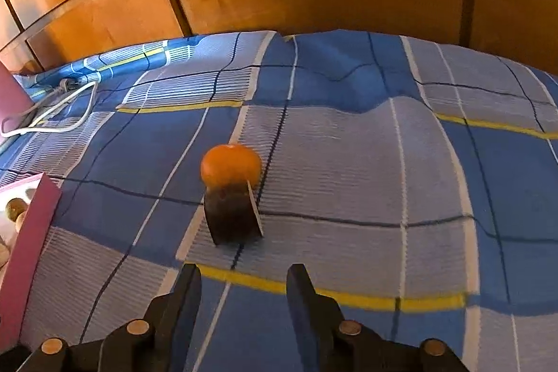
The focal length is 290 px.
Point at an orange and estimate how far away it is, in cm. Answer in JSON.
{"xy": [226, 165], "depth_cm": 18.2}
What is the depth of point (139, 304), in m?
0.161
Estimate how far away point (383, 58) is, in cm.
24.4
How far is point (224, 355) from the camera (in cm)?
13.2
